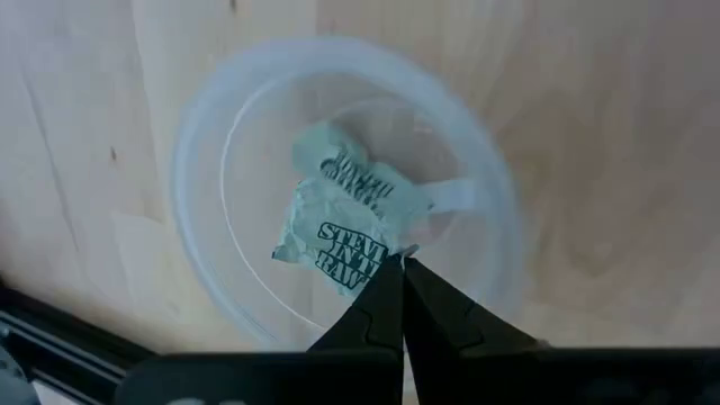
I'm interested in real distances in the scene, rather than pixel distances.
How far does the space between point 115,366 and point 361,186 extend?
0.817ft

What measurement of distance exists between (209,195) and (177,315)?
0.104 metres

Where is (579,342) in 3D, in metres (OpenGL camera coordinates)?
(0.087, -0.055, -0.144)

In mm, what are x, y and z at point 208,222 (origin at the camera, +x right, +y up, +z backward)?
(-83, -9, -196)

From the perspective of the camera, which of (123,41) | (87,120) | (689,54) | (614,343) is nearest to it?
(689,54)

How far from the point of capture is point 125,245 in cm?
23.2

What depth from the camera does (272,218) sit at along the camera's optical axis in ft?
0.584

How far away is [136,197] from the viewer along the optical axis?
210 mm

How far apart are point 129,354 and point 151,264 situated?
3.49 inches

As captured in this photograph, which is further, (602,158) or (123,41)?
(123,41)

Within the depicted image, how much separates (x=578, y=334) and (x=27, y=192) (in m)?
0.342

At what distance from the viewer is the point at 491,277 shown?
0.485ft

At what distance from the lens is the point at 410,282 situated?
8.7 centimetres

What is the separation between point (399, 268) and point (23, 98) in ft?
0.834

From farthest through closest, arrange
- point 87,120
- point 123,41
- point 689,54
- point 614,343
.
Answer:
point 87,120 → point 123,41 → point 614,343 → point 689,54

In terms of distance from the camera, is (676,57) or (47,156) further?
(47,156)

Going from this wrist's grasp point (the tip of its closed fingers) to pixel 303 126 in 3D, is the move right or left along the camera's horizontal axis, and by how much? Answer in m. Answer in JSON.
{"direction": "left", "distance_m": 0.035}

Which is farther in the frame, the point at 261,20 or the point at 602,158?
the point at 261,20

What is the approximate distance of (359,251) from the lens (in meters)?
0.133

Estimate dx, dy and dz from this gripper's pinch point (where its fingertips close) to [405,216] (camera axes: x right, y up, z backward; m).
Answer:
(0.006, 0.015, -0.029)

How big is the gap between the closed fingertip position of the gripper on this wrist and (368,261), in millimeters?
23

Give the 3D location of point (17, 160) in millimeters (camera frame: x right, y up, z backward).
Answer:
(-230, 30, -240)

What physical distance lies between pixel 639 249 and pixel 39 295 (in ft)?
1.350

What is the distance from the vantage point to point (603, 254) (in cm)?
12.9

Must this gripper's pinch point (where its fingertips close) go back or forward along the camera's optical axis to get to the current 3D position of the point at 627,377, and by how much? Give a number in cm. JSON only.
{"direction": "back", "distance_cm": 7.5}

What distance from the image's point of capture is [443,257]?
15.2cm

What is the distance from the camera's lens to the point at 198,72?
6.39 inches
